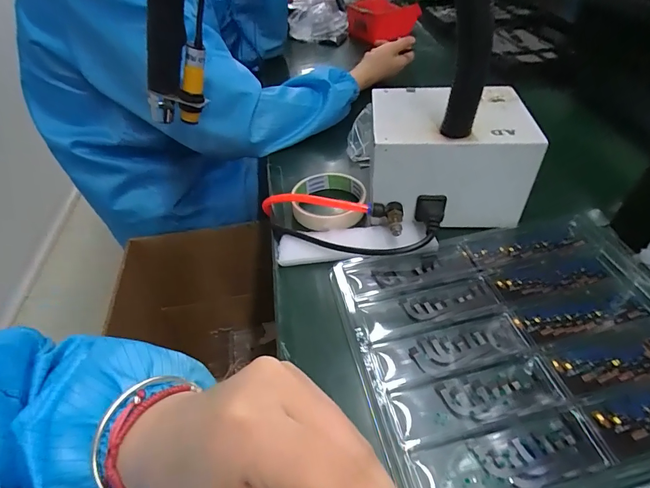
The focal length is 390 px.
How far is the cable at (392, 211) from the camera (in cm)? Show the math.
Opposite edges: (265, 214), (444, 216)
True span ≈ 18.1 cm
Span in pixels = √((444 - 265)² + (216 - 214)²) = 179 px
Depth = focal length · true span / span in pixels = 390 · 18.1 / 179 = 39.4 cm
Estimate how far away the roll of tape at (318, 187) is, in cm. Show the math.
Opposite edges: (291, 202), (364, 202)
True span ≈ 8.3 cm
Span in pixels = 364 - 291 = 73 px
Depth = focal length · true span / span in pixels = 390 · 8.3 / 73 = 44.3 cm
